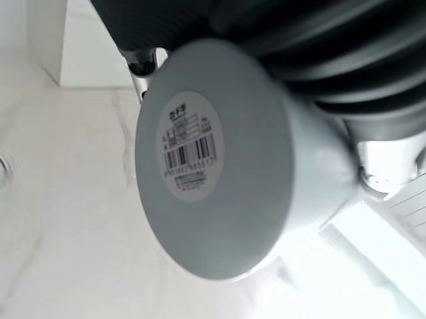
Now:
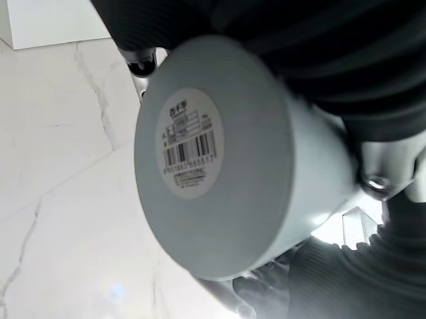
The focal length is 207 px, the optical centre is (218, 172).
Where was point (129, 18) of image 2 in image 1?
on the gripper
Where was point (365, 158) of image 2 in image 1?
on the gripper
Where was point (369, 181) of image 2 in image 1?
on the gripper
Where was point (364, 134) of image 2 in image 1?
on the gripper
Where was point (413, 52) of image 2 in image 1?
on the gripper
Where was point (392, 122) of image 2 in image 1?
on the gripper
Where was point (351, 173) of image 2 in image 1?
on the gripper
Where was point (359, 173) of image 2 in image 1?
on the gripper
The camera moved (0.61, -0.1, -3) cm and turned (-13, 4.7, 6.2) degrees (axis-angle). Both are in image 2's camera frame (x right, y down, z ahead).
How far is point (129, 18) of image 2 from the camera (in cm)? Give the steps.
Match in image 1: it moves with the camera, so can't triangulate
Depth by eye ≈ 7.1 cm
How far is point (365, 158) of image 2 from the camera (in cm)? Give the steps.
Match in image 1: it moves with the camera, so can't triangulate
Depth by eye ≈ 7.8 cm
